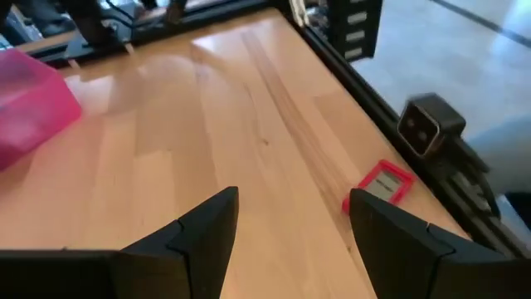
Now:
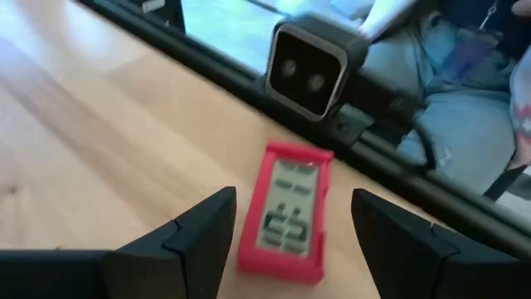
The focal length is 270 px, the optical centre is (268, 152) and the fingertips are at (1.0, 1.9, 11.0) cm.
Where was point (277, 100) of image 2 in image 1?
[401, 137]
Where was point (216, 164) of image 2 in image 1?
[350, 159]
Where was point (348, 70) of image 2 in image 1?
[443, 135]
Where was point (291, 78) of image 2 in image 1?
[411, 129]
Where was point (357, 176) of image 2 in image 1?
[432, 199]
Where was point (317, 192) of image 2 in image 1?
[395, 193]
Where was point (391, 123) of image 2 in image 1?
[464, 175]
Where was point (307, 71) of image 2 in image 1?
[419, 128]
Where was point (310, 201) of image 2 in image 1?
[390, 195]
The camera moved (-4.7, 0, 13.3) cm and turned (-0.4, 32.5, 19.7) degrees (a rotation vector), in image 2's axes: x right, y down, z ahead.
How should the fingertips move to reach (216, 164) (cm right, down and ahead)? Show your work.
Match in image 1: (350, 159)
Lens distortion: small, but there's too little parallax to triangulate reliably
Depth by eye ~ 14.7 cm
Right of the camera = (x - centre x) * depth / focal length = (216 - 268) * 14.7 / 270 = -2.8 cm
Down from the camera = (y - centre y) * depth / focal length = (164 - 152) * 14.7 / 270 = 0.7 cm
From the fingertips = (right, down, depth) - fingertips = (-2.8, 0.7, 14.7) - (1.0, 1.9, 11.0) = (-3.8, -1.2, 3.7) cm
Would closing now pinch that exact spot? no
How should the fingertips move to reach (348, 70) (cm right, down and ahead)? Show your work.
Match in image 1: (443, 135)
Lens distortion: small
Without the rotation = (443, 135) rotated by (0.4, -32.5, -19.7) degrees = (260, 111)
Shift in x = 260 - 348 = -88 px
Pixels from centre = 260 - 268 = -8 px
Depth = (focal length * move right - pixels from centre * move ahead) / shift = (270 * (-4.7) - (-8) * 13.3) / (-88) = (-1269 - (-106.4)) / (-88) = -1162.6 / (-88) = 13.2 cm
Right of the camera = (x - centre x) * depth / focal length = (348 - 268) * 13.2 / 270 = 3.9 cm
Down from the camera = (y - centre y) * depth / focal length = (70 - 152) * 13.2 / 270 = -4.0 cm
From the fingertips = (right, down, depth) - fingertips = (3.9, -4.0, 13.2) - (1.0, 1.9, 11.0) = (2.9, -5.9, 2.2) cm
Would closing now pinch that exact spot? no
